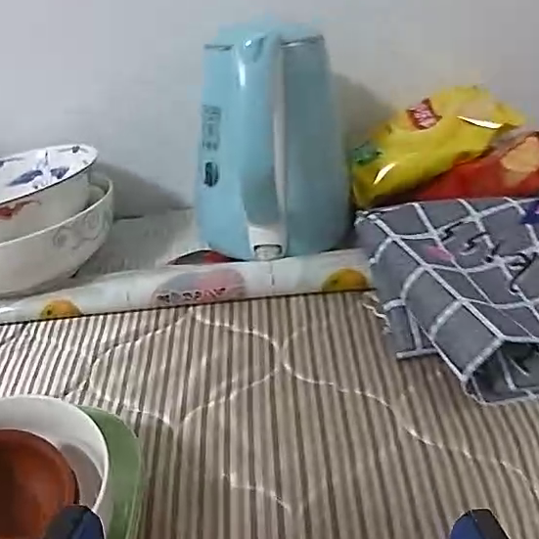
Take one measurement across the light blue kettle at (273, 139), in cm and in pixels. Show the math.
Physical size ≈ 12.6 cm
Opposite edges: (199, 145), (341, 134)
Apparent size = √((341 - 199)² + (145 - 134)²) = 142 px
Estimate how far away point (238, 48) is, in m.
0.406
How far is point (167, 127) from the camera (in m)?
0.614
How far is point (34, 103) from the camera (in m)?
0.577
